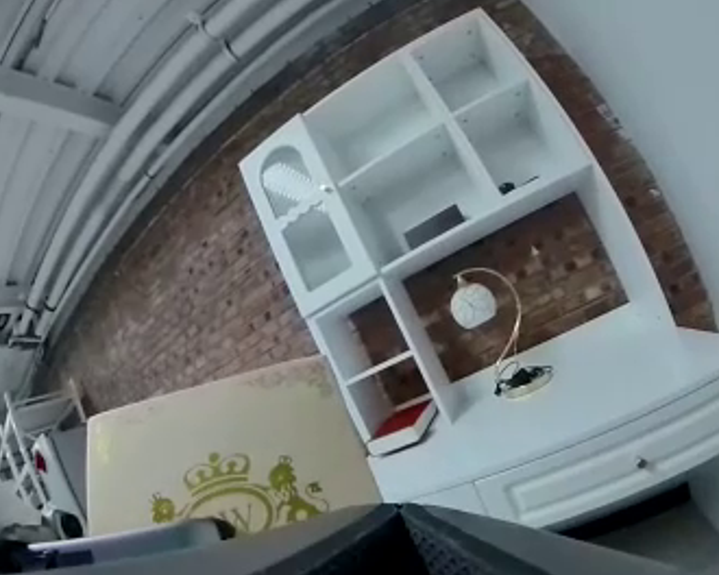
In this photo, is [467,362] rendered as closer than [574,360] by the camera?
No

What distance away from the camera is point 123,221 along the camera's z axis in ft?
6.731

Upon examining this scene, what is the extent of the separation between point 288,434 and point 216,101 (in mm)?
1869

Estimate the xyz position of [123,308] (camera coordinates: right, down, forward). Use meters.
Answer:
(-1.668, 0.101, 2.111)

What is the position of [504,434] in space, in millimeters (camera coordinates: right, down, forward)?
(318, 322, 636)

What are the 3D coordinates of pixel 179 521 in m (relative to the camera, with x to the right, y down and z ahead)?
(-0.091, 0.109, 0.127)

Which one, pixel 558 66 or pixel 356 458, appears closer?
pixel 356 458

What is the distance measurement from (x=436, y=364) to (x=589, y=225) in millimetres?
746

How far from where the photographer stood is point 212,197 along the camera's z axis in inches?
68.34

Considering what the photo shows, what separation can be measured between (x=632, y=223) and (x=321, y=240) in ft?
3.593

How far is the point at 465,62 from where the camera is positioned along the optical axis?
1.107 m

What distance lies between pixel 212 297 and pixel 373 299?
0.936 meters

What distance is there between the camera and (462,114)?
928 millimetres

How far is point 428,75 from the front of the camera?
1.128 metres

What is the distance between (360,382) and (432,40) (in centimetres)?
119.4

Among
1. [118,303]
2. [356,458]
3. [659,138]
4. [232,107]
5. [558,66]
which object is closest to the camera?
[356,458]

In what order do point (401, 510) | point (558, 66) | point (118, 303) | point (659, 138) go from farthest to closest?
point (118, 303), point (558, 66), point (659, 138), point (401, 510)

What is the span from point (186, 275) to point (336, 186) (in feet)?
3.918

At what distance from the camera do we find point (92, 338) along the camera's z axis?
2.329 m

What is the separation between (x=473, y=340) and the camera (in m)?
1.172

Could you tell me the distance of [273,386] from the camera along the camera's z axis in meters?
0.188

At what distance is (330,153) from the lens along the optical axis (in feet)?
3.964

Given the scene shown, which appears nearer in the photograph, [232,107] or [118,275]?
[232,107]
